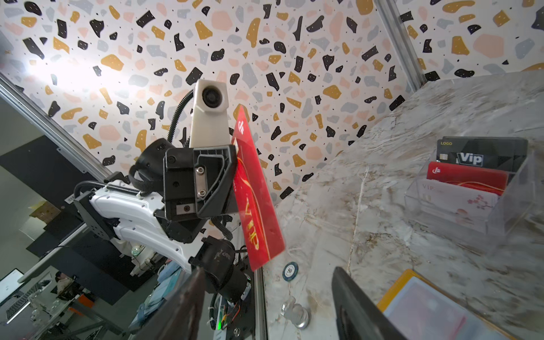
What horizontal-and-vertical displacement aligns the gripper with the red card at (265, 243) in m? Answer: 0.000 metres left, 0.006 metres up
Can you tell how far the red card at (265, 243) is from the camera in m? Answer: 0.104 metres
